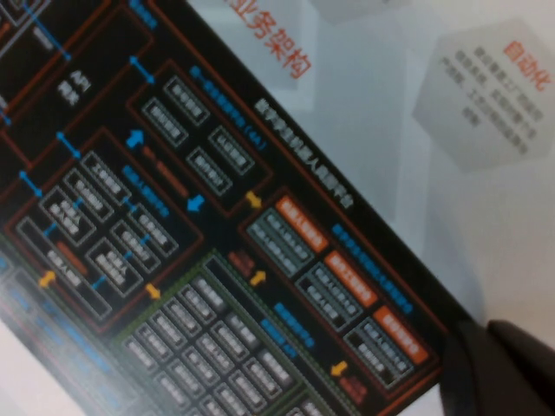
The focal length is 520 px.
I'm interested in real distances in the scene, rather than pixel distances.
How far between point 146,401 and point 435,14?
0.117 meters

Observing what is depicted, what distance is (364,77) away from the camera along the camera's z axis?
0.403 feet

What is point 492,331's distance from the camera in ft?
0.355

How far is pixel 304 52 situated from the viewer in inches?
4.93

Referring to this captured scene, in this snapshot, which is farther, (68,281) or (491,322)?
(68,281)

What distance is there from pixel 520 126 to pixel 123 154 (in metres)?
0.094

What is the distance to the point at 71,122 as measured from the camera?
0.133m

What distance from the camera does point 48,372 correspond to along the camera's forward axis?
139 millimetres

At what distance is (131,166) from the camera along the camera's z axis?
0.131 meters

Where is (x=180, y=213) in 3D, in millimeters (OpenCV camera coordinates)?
(-22, 0, 130)

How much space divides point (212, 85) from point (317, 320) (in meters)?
0.062

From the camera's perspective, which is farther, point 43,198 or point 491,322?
point 43,198

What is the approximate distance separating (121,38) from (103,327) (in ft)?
0.240

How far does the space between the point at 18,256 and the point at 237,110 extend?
2.74 inches

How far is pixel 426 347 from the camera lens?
12.1 centimetres

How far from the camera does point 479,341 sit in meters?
0.101

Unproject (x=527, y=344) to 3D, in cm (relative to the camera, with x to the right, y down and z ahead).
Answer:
(4.9, 2.5, 10.1)

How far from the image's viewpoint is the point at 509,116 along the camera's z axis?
117 mm

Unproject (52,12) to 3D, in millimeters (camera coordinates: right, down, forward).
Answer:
(-55, -51, 132)

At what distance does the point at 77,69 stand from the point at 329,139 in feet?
0.215
